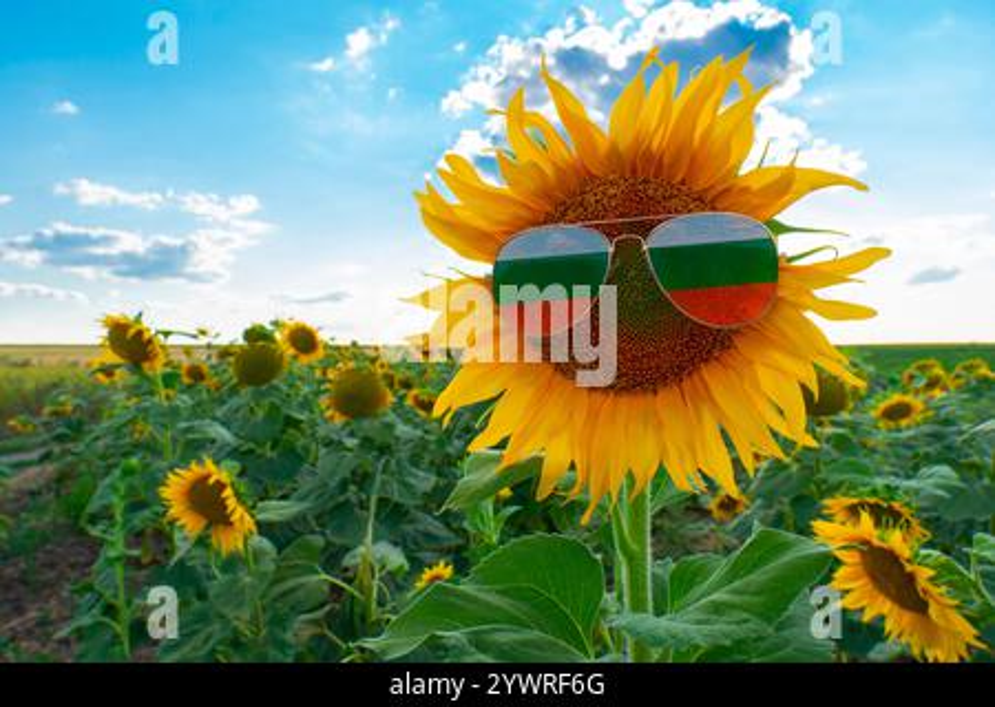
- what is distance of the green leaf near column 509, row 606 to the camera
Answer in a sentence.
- The estimated depth of the green leaf near column 509, row 606 from the camera is 0.657 meters.
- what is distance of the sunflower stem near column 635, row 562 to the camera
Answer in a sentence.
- The estimated depth of the sunflower stem near column 635, row 562 from the camera is 0.647 meters.
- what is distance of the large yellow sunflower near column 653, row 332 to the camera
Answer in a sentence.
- The estimated depth of the large yellow sunflower near column 653, row 332 from the camera is 0.627 meters.
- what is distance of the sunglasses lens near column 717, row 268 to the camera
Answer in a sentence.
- The estimated depth of the sunglasses lens near column 717, row 268 from the camera is 0.594 meters.
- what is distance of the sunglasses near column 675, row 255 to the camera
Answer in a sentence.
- The estimated depth of the sunglasses near column 675, row 255 from the camera is 0.600 meters.
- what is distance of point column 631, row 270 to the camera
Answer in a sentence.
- The estimated depth of point column 631, row 270 from the camera is 0.608 meters.
